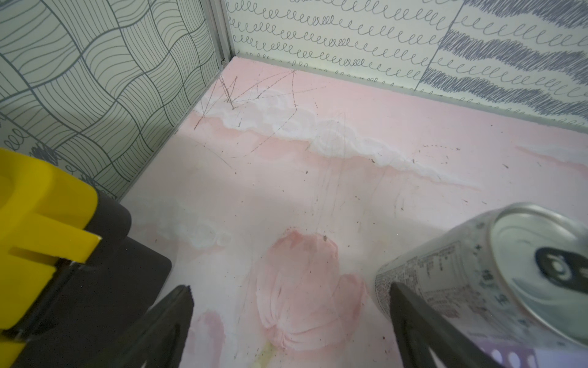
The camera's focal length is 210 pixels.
Prompt: Tell me whether the silver-white can at (501, 275) is left or right of the end effector.
[A] left [B] right
Response: [B] right

Prompt: How far is the silver-white can at (501, 275) from the tool's pointing line, up or down, in the wrist camera image? Report lengths in inches.
Response: up: 0.7 in

